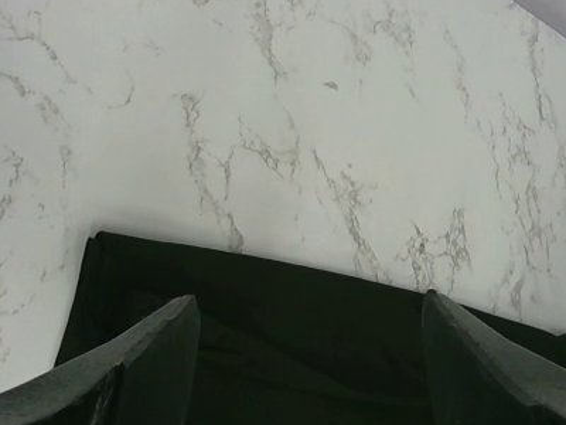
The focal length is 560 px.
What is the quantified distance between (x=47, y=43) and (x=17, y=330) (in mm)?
170

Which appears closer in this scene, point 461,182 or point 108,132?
point 108,132

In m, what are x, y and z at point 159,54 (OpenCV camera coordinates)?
(-0.080, -0.102, 0.370)

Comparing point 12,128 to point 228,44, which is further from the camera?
point 228,44

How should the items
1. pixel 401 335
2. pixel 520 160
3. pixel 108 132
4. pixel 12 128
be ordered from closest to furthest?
pixel 12 128 < pixel 108 132 < pixel 401 335 < pixel 520 160

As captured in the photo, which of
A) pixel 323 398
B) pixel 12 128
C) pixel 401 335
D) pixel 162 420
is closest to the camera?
pixel 162 420

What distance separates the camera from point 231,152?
381 mm

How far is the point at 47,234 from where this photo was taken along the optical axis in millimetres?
327

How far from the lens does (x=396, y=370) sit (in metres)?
0.409

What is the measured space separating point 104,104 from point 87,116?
13 mm

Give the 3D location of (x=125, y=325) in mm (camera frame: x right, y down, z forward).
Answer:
(-94, 67, 333)

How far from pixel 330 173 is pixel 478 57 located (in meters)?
0.195

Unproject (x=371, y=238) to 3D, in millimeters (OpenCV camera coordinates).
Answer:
(67, 20, 418)

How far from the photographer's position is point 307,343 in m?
0.382

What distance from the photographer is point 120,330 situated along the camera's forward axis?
1.089 feet

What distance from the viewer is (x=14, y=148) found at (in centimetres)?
32.6

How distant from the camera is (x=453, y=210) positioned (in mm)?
457

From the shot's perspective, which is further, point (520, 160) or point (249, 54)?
point (520, 160)

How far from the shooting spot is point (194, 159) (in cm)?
37.0

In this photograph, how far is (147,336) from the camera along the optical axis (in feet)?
0.368

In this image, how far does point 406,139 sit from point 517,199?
0.128m

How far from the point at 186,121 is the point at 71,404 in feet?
1.009

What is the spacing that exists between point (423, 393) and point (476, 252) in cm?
12.6
